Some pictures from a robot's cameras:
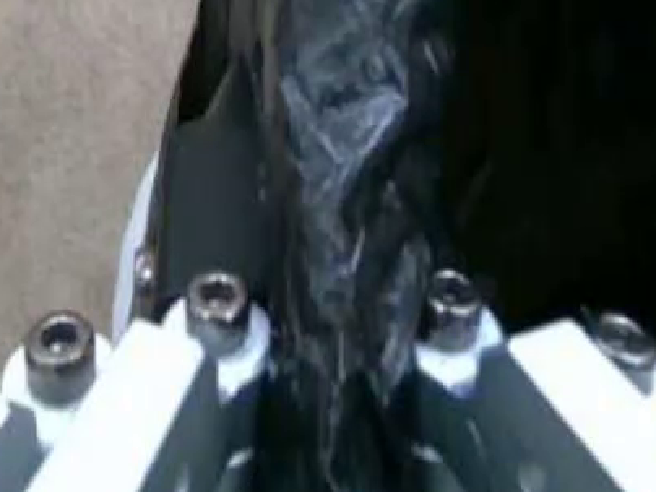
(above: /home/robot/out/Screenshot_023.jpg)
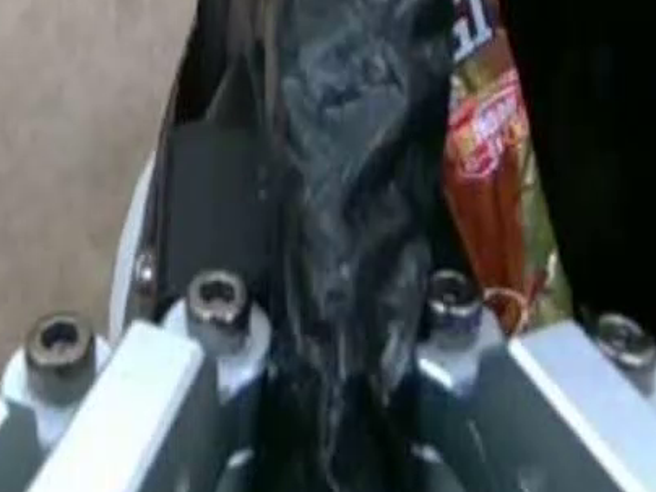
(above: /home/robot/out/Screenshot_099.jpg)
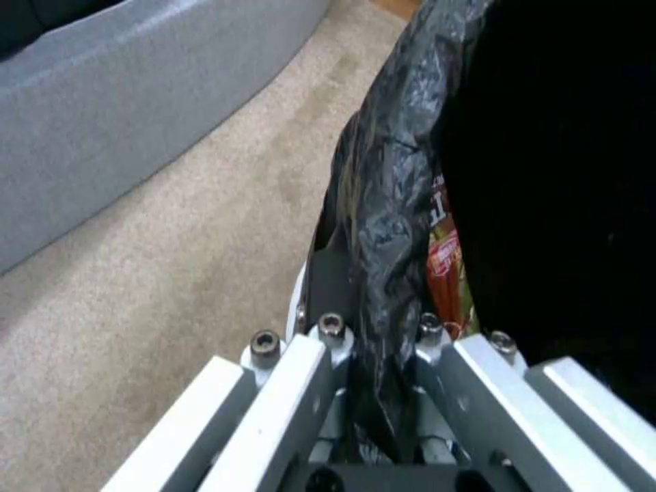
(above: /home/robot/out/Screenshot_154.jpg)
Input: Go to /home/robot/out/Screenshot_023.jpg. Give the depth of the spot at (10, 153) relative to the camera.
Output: 46.2 cm.
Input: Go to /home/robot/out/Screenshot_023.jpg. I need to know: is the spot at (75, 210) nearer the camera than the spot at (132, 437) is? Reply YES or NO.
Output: NO.
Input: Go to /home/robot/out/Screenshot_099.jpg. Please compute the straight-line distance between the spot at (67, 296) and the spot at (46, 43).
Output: 14.8 cm.
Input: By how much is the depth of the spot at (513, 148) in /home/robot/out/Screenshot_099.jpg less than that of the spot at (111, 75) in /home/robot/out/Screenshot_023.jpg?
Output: 26.3 cm.
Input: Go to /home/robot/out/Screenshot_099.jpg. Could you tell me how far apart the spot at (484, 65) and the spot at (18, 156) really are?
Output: 36.2 cm.
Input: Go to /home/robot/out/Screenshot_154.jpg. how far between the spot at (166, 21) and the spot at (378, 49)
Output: 49.6 cm.
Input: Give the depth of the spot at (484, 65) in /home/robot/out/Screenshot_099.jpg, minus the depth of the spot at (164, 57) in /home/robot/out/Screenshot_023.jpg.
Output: -28.9 cm.
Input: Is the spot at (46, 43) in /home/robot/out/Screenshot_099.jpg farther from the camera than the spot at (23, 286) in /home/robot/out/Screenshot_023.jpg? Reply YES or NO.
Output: YES.
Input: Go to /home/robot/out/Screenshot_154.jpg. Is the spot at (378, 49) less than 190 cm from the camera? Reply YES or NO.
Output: YES.
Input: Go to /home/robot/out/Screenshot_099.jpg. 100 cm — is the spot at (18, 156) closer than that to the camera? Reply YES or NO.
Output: YES.
